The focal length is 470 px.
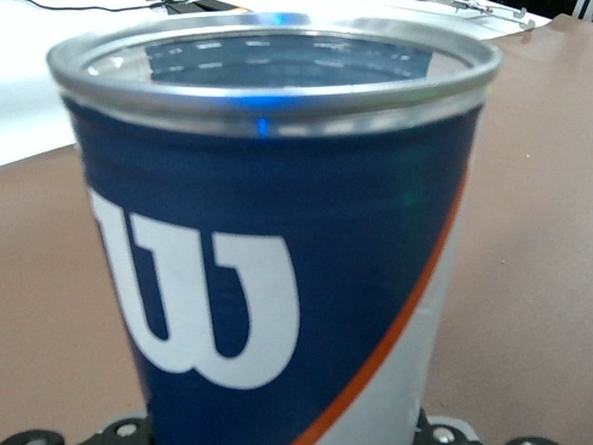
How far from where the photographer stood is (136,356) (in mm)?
91

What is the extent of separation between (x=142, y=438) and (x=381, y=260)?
0.073 m

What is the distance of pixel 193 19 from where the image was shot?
117 mm

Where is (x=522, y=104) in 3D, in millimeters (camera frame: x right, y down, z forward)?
(300, -157, 607)

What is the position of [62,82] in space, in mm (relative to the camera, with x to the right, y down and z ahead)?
(-33, -20, 68)

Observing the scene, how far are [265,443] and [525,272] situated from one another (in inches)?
12.46

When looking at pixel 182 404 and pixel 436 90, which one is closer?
pixel 436 90

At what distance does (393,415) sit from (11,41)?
801mm

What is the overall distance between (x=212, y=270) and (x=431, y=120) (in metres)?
0.039

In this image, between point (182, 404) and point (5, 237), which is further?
point (5, 237)

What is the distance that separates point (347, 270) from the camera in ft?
0.235

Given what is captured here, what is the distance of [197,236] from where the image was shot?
6.9 cm

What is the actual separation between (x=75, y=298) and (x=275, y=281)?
0.911ft

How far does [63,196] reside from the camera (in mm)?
395

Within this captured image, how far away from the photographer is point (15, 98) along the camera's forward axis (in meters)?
0.546

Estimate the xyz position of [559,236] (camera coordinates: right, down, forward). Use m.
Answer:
(0.224, 0.012, 0.384)

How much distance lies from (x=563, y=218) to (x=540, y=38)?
0.622 metres

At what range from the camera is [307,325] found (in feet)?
0.245

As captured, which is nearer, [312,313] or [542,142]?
[312,313]

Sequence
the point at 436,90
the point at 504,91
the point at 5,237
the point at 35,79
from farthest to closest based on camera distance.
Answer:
the point at 504,91 > the point at 35,79 > the point at 5,237 > the point at 436,90

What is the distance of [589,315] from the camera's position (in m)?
0.314

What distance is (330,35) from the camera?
12.2 cm

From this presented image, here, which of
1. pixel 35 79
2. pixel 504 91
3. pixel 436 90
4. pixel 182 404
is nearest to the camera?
pixel 436 90
